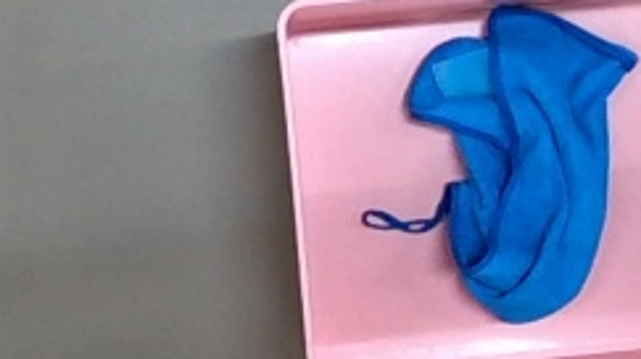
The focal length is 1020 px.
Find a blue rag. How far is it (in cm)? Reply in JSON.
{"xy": [523, 93], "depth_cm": 60.5}
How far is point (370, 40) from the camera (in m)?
0.620
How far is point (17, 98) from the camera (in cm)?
62.8
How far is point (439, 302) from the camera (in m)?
0.642
